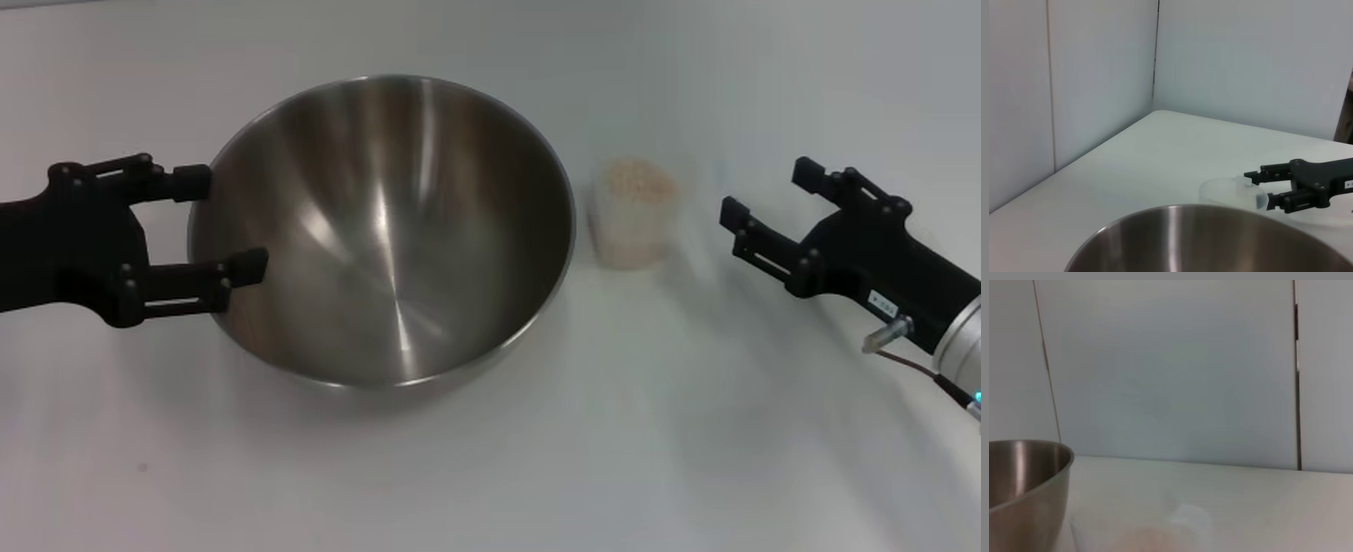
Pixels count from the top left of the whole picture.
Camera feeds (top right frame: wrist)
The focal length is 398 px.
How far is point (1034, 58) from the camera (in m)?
0.515
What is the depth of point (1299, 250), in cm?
33.9
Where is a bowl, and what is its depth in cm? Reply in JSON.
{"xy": [1199, 262], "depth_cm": 37.1}
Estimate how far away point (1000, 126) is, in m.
0.487
